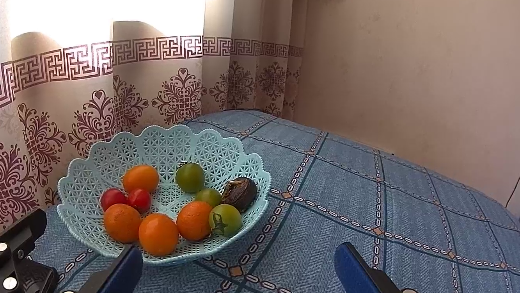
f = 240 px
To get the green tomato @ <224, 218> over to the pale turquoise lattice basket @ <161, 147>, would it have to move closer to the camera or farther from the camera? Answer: Farther.
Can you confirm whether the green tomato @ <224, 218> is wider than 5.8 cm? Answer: No.
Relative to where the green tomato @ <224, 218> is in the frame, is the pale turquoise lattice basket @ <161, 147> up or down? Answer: Up.
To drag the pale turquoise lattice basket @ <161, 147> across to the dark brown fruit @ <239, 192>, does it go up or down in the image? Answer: Down.
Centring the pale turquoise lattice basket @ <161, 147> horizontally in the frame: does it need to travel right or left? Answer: Right.
